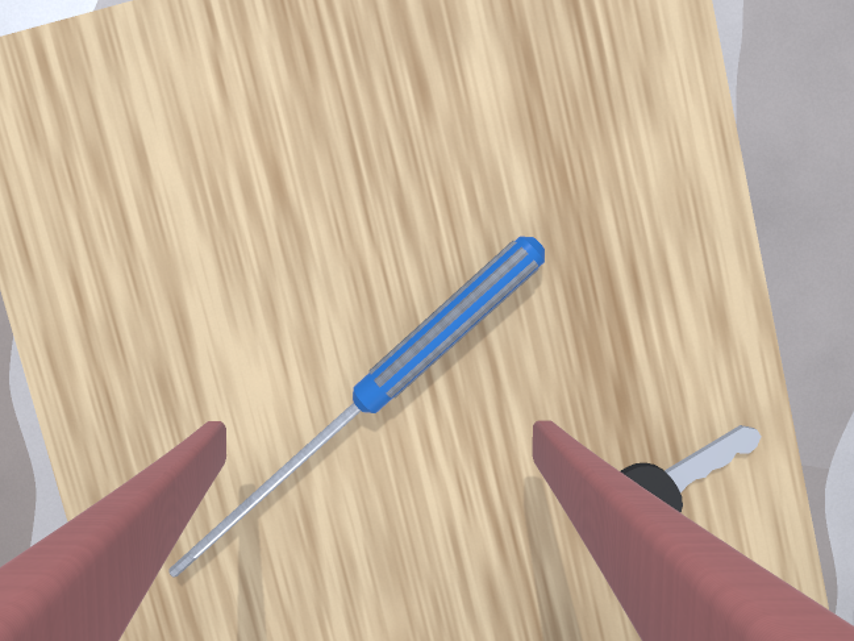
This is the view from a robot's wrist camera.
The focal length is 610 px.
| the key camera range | 19.1 cm |
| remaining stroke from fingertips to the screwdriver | 1.7 cm |
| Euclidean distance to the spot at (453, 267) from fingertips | 5.9 cm |
